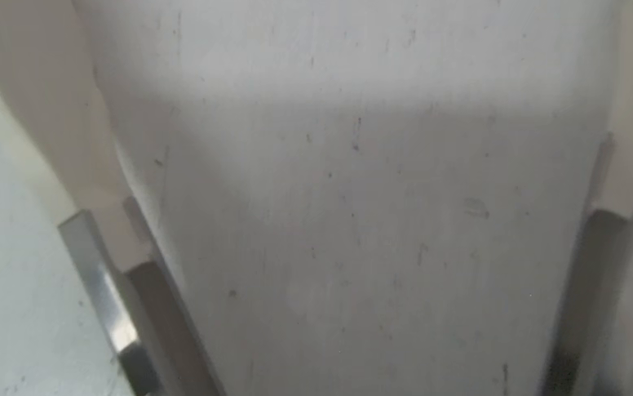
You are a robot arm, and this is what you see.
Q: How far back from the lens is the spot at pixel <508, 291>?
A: 4.4 in
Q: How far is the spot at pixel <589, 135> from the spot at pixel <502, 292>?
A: 1.3 in
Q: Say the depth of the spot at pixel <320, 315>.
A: 4.6 in
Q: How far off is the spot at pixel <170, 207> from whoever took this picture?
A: 4.6 in
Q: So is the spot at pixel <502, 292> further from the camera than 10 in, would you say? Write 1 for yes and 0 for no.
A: 0
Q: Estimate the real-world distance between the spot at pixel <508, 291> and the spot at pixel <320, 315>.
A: 1.5 in
